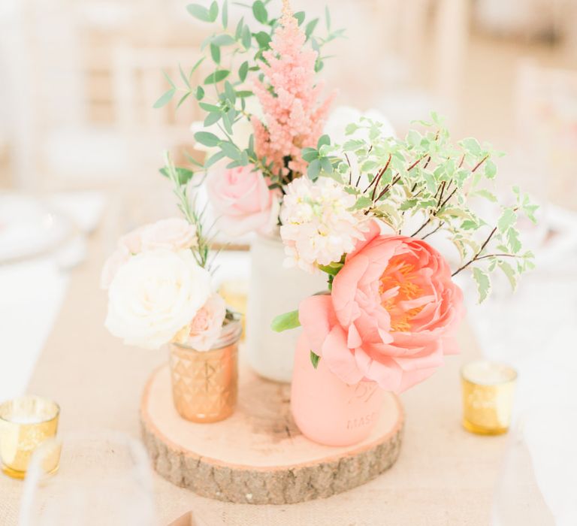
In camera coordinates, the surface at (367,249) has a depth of 0.959 metres.
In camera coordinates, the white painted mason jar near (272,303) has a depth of 1.142 metres.
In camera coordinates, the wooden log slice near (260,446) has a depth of 1.082 metres.
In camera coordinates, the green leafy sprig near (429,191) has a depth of 0.956 metres.
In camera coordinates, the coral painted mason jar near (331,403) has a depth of 1.062 metres.
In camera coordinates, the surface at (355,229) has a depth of 0.945 metres.
